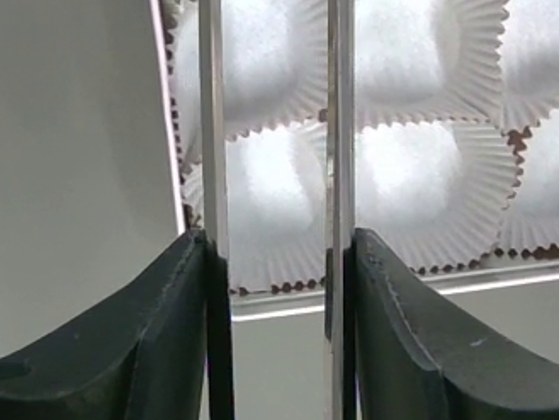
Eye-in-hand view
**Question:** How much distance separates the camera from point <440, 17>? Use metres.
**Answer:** 0.235

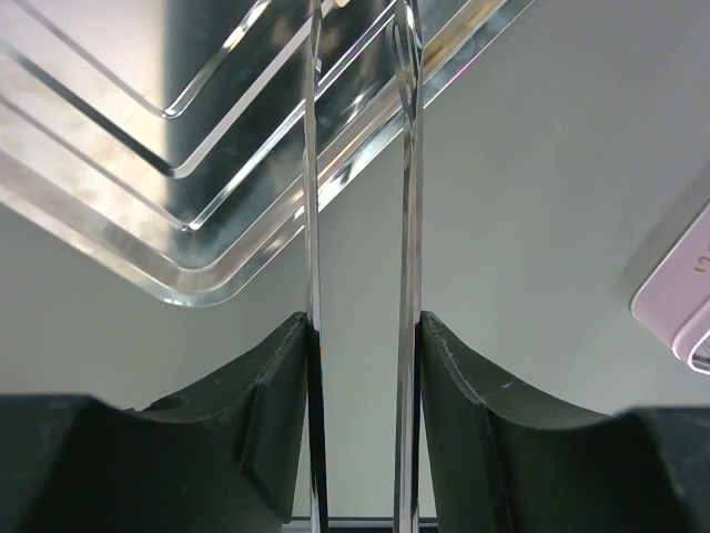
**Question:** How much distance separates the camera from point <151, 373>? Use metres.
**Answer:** 0.299

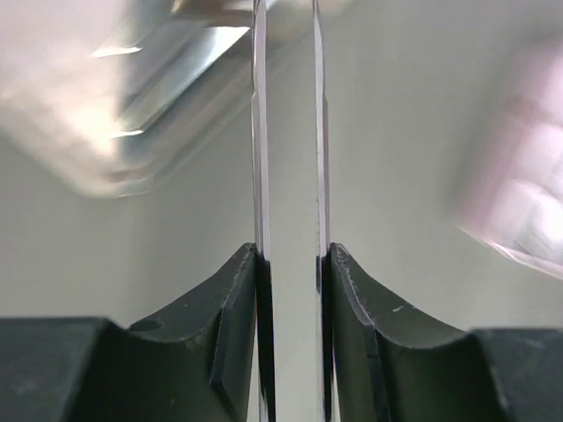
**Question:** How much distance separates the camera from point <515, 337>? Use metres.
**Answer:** 0.032

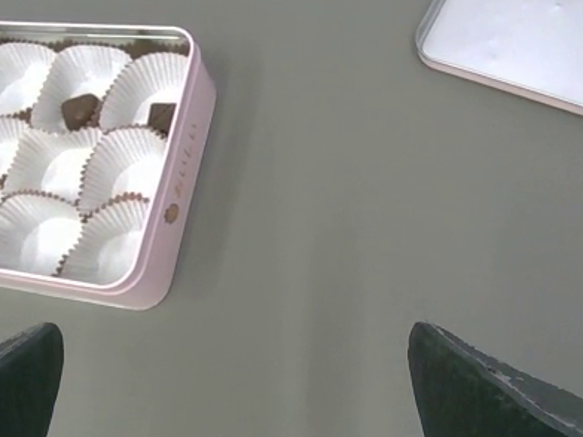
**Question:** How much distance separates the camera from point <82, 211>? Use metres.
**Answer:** 0.370

